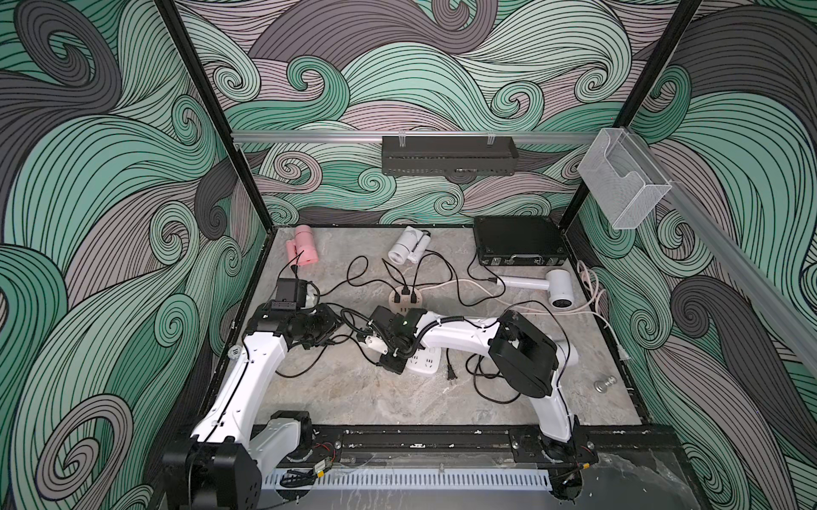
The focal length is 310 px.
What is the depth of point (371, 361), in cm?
88.3
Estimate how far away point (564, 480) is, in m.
0.768
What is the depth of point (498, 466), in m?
0.722
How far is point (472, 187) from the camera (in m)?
1.148
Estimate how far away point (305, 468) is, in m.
0.730
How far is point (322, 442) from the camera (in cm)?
74.3
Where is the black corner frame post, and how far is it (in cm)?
(573, 213), 119.2 cm
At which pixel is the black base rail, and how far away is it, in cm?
(484, 446), 75.9 cm
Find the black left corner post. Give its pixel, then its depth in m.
(239, 158), 1.015 m
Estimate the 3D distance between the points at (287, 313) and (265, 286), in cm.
54.1
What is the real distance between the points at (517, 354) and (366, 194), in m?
0.841
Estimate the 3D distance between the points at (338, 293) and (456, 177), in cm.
58.6
